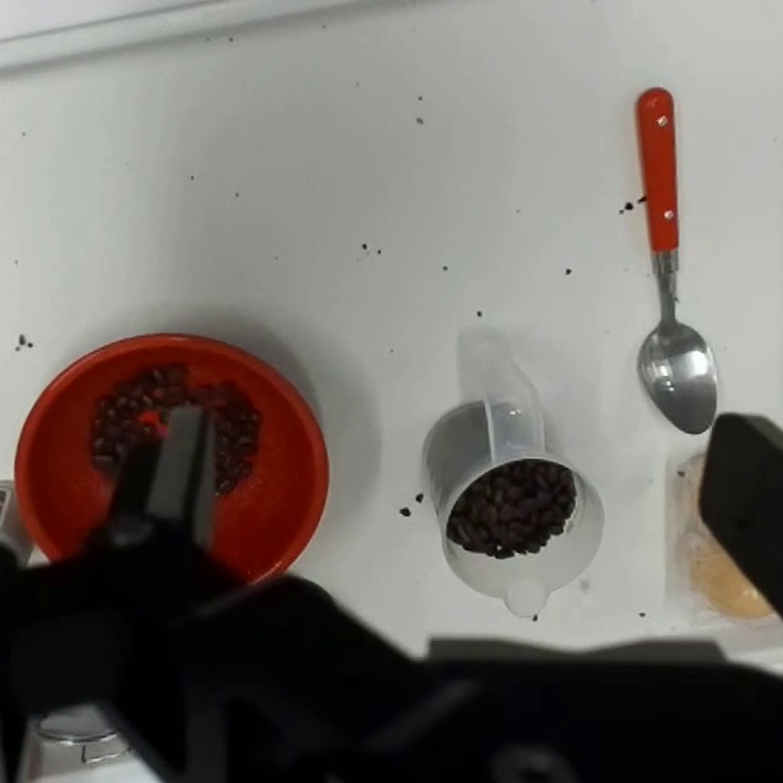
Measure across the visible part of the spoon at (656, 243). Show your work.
True span ≈ 18.3 cm
Opposite edges: (636, 116), (687, 431)
Span in pixels = √((687 − 636)² + (431 − 116)²) = 319 px
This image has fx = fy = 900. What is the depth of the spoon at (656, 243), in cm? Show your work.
Depth = focal length × true span / span in pixels = 900 × 18.3 / 319 = 51.6 cm
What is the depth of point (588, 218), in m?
0.50
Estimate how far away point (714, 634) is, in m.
0.58
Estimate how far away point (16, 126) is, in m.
0.47
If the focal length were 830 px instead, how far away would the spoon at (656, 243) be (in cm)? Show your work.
Depth = focal length × true span / span in pixels = 830 × 18.3 / 319 = 47.6 cm
